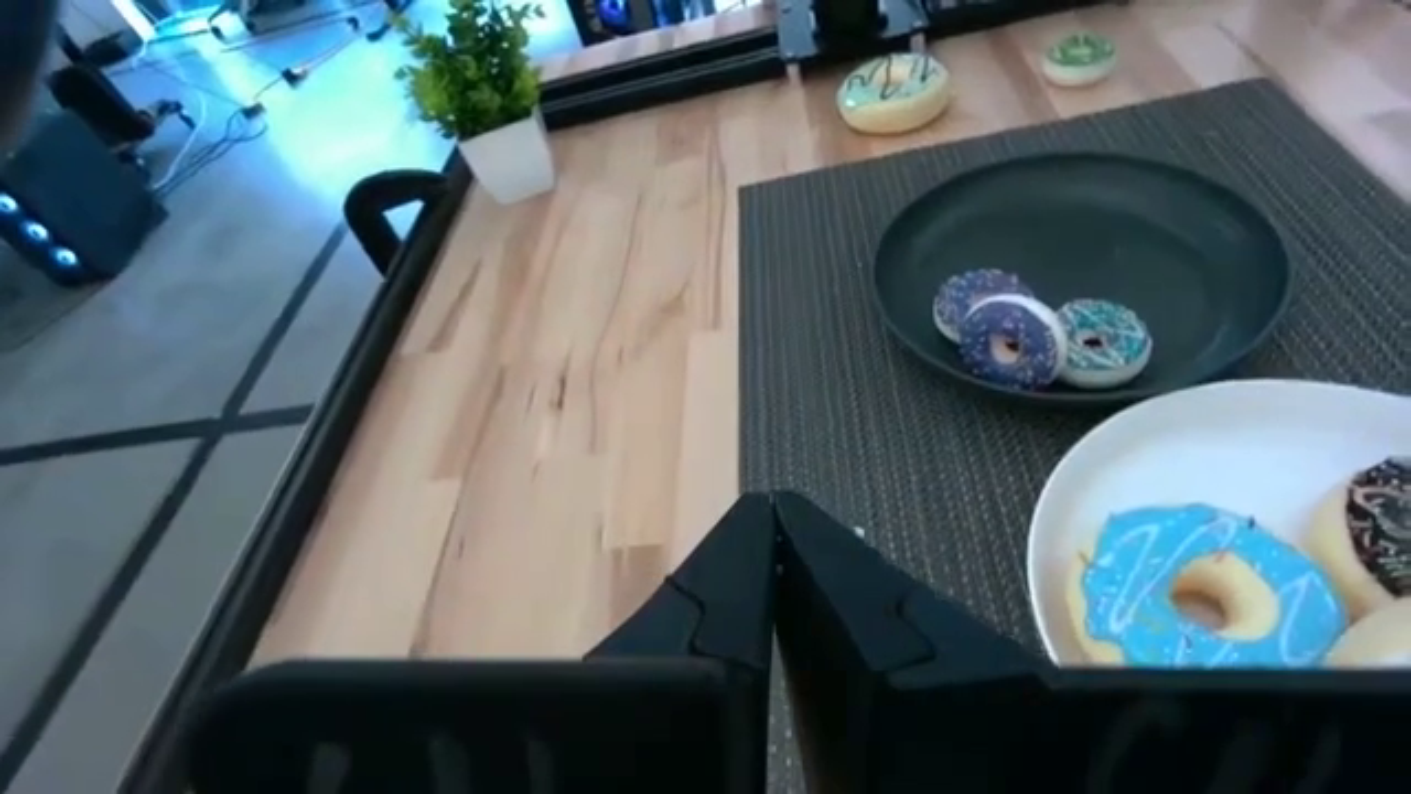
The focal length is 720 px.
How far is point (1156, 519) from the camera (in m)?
0.260
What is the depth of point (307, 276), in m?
2.475
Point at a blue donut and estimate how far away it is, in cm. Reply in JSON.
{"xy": [1154, 539], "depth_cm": 25.6}
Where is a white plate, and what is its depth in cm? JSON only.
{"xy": [1242, 444], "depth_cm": 29.5}
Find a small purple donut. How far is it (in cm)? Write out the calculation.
Location: (1010, 329)
Edges: (960, 342), (1065, 342)
Span in the image = 1065 - 960 = 105 px
Real span ~ 4.7 cm
Distance from the camera = focal length * real span / span in the image = 720 * 4.7 / 105 = 32.2 cm
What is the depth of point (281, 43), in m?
4.308
